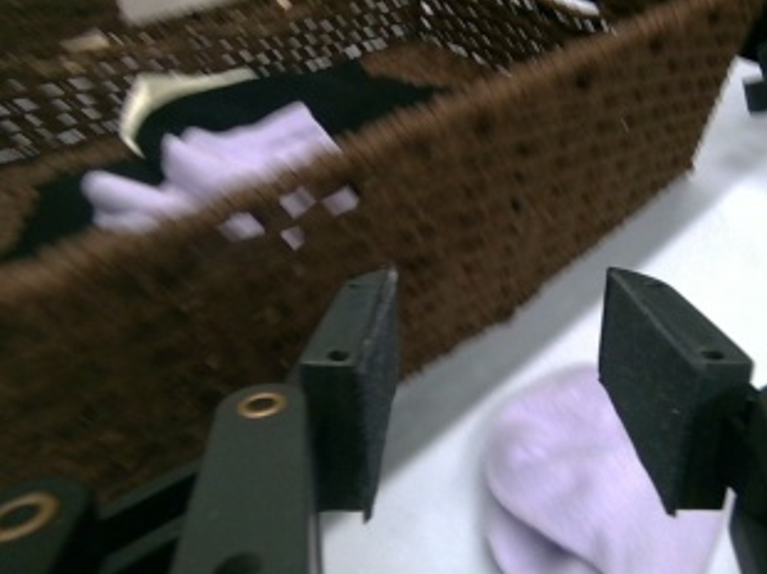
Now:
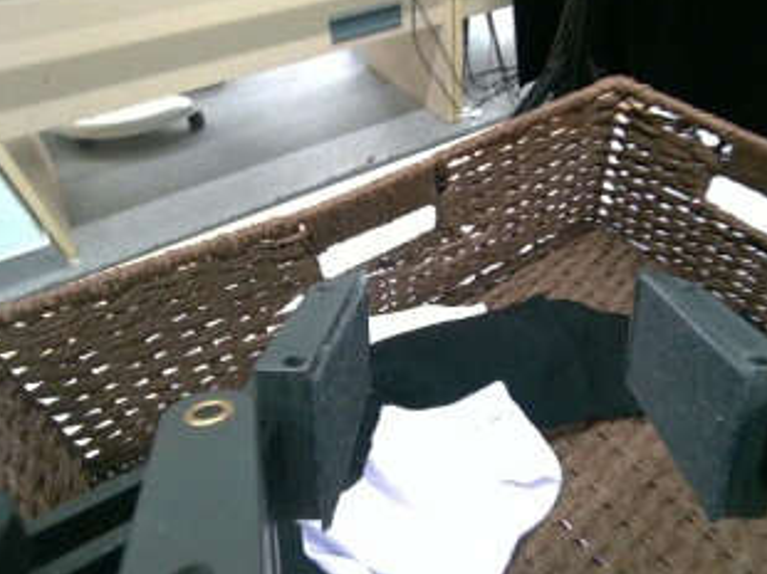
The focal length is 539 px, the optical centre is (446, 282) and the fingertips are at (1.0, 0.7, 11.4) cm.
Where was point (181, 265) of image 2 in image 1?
out of view
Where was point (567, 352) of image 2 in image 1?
[374, 100]
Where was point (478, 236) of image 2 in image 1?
[292, 9]
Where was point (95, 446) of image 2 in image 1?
out of view
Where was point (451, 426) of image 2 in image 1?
[256, 142]
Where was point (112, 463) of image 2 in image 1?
out of view
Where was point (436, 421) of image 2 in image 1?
[243, 142]
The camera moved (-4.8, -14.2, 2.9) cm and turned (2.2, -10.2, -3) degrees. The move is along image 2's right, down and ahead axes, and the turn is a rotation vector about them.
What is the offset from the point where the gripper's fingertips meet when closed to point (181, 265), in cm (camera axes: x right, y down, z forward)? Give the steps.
Match in image 1: out of view, so can't triangulate
Depth by eye ≈ 24.9 cm
Right of the camera = (x - centre x) * depth / focal length = (181 - 446) * 24.9 / 539 = -12.2 cm
Down from the camera = (y - centre y) * depth / focal length = (265 - 282) * 24.9 / 539 = -0.8 cm
From the fingertips = (right, down, depth) - fingertips = (-12.2, -0.8, 24.9) - (1.0, 0.7, 11.4) = (-13.2, -1.5, 13.5) cm
Between the fingers? no
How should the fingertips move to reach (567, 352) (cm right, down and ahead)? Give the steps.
Match in image 1: (374, 100)
Lens distortion: small
With the camera's turn undone = (374, 100) rotated by (-2.2, 10.2, 3) degrees = (480, 123)
Disparity in y = 123 - 352 = -229 px
Pixels from centre = 123 - 282 = -159 px
Depth = (focal length * move down - pixels from centre * move ahead) / disparity = (539 * (-14.2) - (-159) * 2.9) / (-229) = (-7653.8 - (-461.1)) / (-229) = -7192.7 / (-229) = 31.4 cm
Right of the camera = (x - centre x) * depth / focal length = (567 - 446) * 31.4 / 539 = 7.0 cm
Down from the camera = (y - centre y) * depth / focal length = (352 - 282) * 31.4 / 539 = 4.1 cm
From the fingertips = (right, down, depth) - fingertips = (7.0, 4.1, 31.4) - (1.0, 0.7, 11.4) = (6.0, 3.4, 20.0) cm
Between the fingers? no
